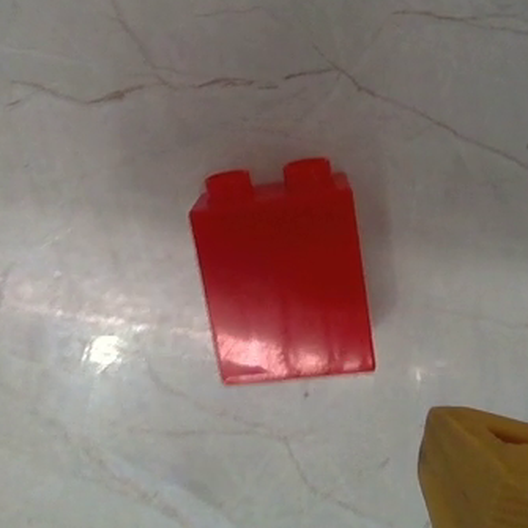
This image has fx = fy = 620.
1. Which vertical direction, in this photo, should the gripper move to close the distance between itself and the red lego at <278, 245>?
up
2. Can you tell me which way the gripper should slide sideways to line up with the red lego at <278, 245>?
right
